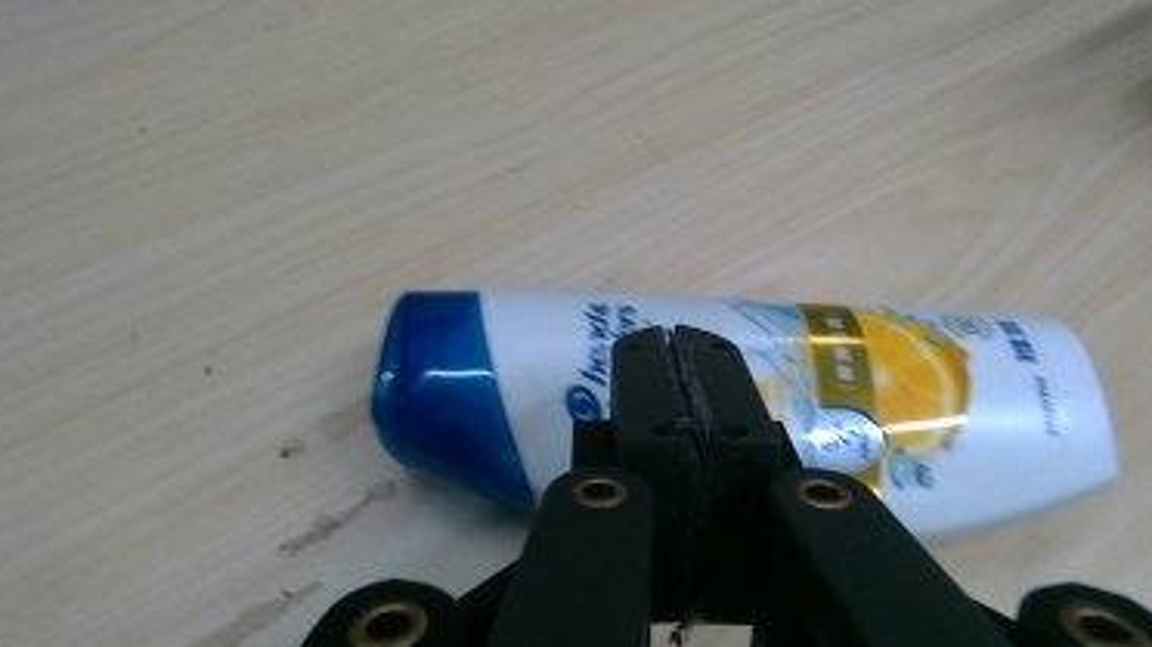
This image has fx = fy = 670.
A point one quarter of the way from the bottle at pixel 939,403 toward the blue cap at pixel 438,407 lies on which side of the bottle at pixel 939,403, left or right? left
Measuring x from the photo's centre, increasing to the left, is the bottle at pixel 939,403's horizontal error negative or positive? negative
